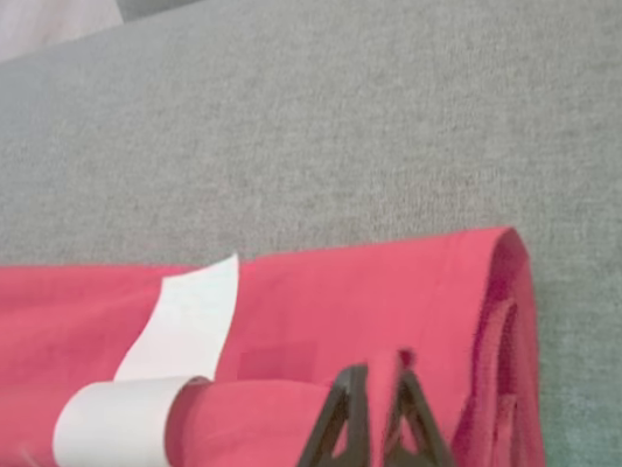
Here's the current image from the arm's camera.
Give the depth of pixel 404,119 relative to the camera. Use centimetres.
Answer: 20.4cm
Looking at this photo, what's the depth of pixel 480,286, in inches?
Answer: 5.0in
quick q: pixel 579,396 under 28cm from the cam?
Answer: Yes
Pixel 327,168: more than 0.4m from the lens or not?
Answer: No
